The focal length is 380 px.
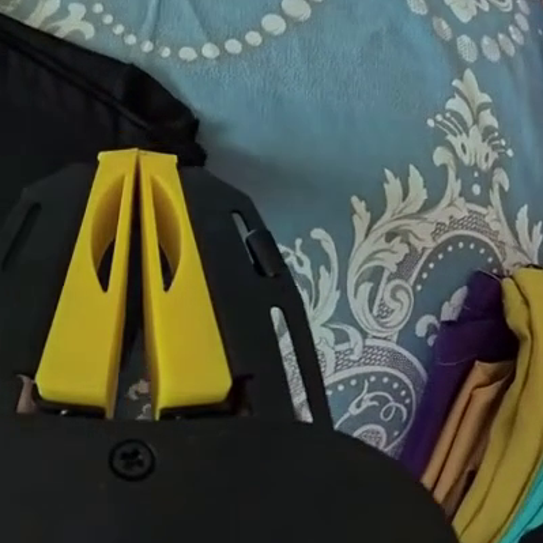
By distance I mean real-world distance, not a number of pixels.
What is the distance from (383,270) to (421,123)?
4.78 inches

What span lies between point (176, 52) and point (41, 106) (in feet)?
0.375

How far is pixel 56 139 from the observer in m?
0.227

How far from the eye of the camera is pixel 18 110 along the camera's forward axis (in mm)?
220

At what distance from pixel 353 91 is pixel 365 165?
5.9cm

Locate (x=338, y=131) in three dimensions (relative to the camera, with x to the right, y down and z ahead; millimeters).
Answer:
(54, -101, 282)

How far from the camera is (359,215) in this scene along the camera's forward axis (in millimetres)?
286

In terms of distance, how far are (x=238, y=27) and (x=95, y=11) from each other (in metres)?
0.122

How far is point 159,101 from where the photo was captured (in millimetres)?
245

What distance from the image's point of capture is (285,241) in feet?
0.911

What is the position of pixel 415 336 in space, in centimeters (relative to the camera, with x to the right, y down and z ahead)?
(11.4, 5.4, 30.4)

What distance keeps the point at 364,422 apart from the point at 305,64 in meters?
0.278

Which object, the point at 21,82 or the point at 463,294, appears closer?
the point at 21,82

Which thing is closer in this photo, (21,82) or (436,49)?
(21,82)

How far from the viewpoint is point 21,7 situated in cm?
22.4

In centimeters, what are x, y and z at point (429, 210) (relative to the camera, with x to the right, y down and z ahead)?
(12.6, -4.1, 29.8)

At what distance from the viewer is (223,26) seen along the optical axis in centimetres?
26.2

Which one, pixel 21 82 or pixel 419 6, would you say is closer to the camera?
pixel 21 82

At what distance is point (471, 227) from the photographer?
0.308 m

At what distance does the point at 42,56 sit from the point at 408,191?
0.304 metres

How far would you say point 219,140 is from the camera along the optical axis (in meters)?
0.264
